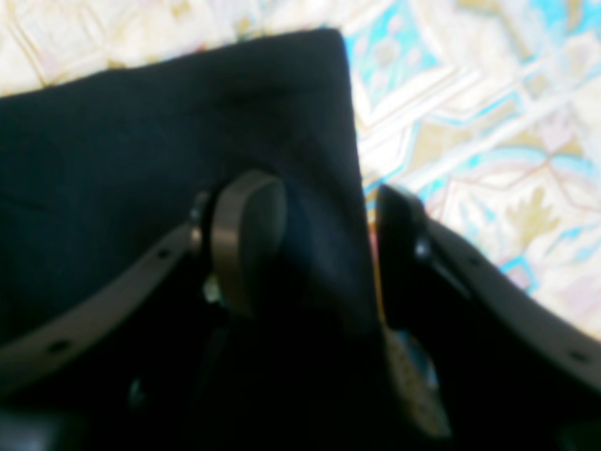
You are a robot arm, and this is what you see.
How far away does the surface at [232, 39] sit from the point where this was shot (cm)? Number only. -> 12.6
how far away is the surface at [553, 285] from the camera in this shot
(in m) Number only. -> 0.109
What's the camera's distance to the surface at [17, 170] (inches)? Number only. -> 5.1
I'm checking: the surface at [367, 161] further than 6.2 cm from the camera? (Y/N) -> Y
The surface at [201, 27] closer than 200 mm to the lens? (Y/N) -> Y
